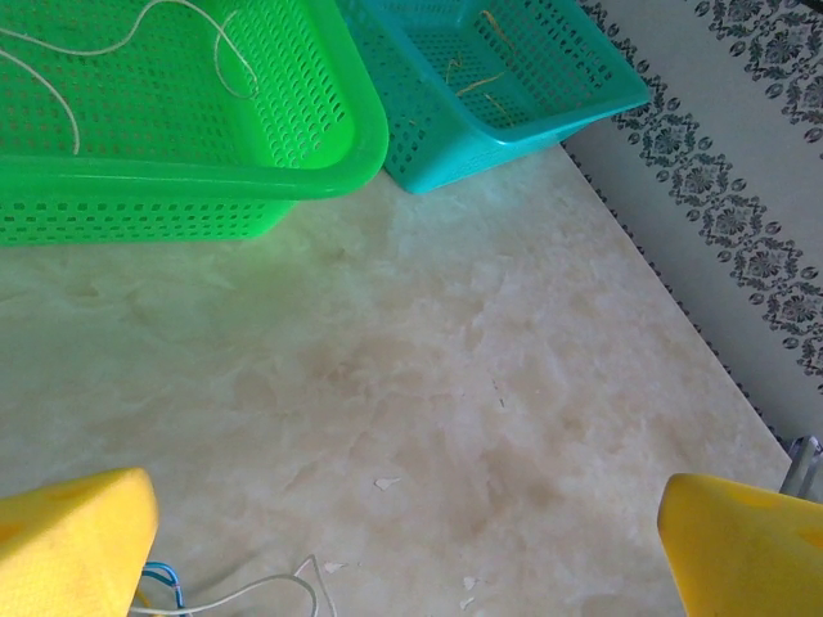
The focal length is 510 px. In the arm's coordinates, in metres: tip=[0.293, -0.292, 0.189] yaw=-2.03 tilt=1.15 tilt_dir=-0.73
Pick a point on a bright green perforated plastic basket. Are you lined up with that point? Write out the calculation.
Bright green perforated plastic basket: pixel (278, 140)
Spot straight below the gripper: (197, 593)
Gap right in the picture: about -0.018 m, after correcting for the viewing angle (in raw pixels, the point is right of the landing spot)
Gap up in the picture: about 0.259 m
Picture right, in the arm's axes = (cos(yaw), sin(yaw)) = (cos(-2.03), sin(-2.03)) = (-0.443, -0.896)
Picture up, in the arm's axes = (-sin(yaw), cos(yaw)) = (0.896, -0.443)
Move = gap right * picture right + gap up * picture up = -0.018 * (-0.443, -0.896) + 0.259 * (0.896, -0.443) = (0.240, -0.099) m
Goal = tip + move = (0.293, -0.292) + (0.240, -0.099) = (0.533, -0.391) m
Distance to move = sqrt(0.240^2 + (-0.099)^2) = 0.260 m
Lined up (within 0.02 m)? 0.260 >= 0.02, so no
